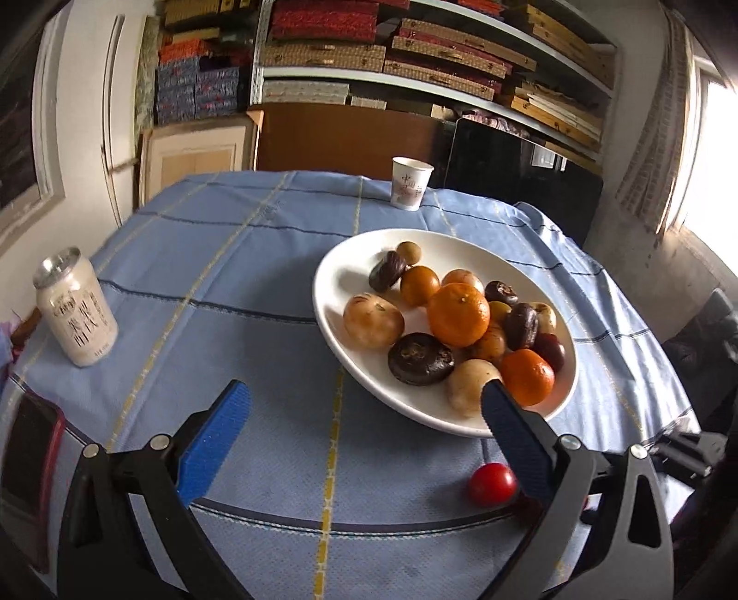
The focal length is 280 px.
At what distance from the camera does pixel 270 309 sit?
0.818ft

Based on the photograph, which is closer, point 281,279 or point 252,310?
point 252,310

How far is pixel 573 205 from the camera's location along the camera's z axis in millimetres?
1179

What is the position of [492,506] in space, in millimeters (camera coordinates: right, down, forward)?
(81, 128, 133)

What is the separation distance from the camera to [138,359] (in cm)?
17.9

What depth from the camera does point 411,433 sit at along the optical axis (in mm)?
180

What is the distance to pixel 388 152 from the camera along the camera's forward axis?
114.8cm

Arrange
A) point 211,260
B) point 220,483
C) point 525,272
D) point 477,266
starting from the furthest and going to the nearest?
point 525,272, point 477,266, point 211,260, point 220,483

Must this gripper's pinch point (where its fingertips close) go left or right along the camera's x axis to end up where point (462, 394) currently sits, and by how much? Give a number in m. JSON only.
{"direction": "right", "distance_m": 0.064}

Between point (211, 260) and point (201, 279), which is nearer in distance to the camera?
point (201, 279)

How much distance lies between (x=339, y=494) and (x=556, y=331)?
0.829ft

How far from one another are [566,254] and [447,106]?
108.9 centimetres

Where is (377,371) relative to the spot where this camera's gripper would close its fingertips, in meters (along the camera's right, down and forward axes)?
(0.009, 0.013, 0.067)

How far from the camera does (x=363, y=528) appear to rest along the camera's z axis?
127mm

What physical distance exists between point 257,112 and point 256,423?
1292 mm

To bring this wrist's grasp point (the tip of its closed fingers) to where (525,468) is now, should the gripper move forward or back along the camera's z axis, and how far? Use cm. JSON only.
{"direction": "back", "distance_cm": 6.3}

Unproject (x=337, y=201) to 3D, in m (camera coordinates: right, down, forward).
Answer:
(-0.047, -0.179, 0.468)

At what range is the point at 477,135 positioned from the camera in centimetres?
102.5

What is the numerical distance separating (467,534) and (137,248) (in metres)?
0.451

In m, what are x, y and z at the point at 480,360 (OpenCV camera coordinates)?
(0.082, 0.040, 0.189)

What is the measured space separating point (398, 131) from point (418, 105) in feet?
0.679

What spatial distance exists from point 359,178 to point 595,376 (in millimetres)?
558

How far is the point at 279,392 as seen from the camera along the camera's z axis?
0.190 metres

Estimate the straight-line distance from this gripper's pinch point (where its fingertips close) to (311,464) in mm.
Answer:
76

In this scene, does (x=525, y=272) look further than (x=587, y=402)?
Yes

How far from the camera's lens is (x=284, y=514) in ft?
0.414

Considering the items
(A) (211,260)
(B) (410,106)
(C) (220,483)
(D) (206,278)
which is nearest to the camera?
(C) (220,483)
